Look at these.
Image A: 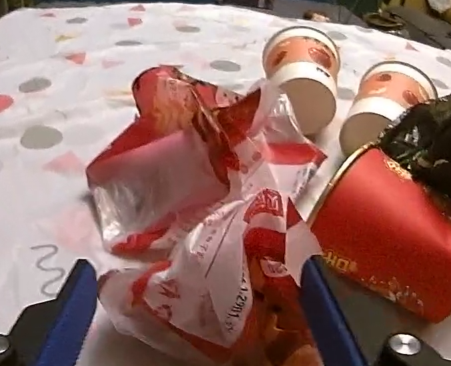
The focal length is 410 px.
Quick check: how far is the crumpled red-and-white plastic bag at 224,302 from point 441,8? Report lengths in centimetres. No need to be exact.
274 centimetres
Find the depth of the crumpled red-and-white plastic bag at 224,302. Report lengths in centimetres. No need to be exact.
12 centimetres
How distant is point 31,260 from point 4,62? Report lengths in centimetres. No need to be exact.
29 centimetres
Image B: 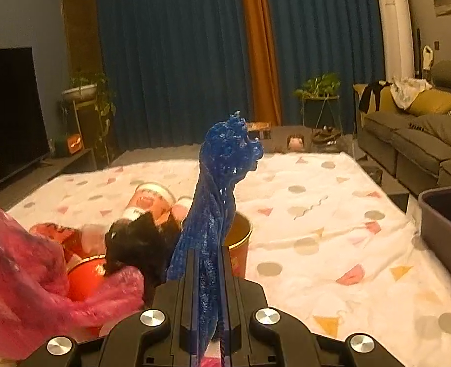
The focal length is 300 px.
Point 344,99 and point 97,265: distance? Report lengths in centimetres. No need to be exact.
335 centimetres
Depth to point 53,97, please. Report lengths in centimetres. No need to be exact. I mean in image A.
32 centimetres
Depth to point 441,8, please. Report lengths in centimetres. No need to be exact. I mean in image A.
218 centimetres
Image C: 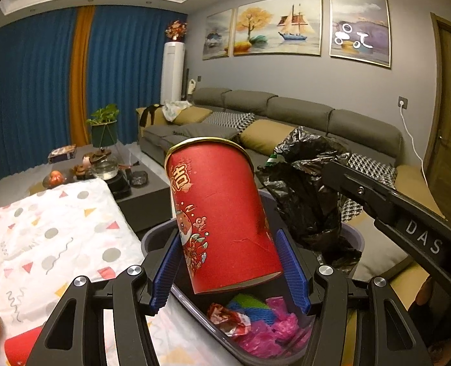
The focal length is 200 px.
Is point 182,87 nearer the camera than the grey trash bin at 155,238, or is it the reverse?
The grey trash bin at 155,238
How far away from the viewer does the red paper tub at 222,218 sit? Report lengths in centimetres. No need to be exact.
9 centimetres
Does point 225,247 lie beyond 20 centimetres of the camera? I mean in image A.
Nope
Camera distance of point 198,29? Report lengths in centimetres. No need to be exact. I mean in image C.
242 centimetres
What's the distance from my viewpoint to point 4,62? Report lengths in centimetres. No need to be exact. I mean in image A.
37 centimetres
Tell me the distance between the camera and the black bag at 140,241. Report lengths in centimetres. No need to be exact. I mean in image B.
23 centimetres
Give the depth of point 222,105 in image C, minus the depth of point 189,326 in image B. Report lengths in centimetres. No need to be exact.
213 centimetres
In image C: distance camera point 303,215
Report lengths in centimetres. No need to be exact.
14 centimetres
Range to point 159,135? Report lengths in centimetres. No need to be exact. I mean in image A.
21 centimetres
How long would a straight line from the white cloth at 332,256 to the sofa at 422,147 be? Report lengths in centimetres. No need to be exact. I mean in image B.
155 centimetres
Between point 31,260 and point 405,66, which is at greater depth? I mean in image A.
Point 405,66
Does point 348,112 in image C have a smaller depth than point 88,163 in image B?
Yep
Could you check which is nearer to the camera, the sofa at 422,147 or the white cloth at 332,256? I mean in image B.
The white cloth
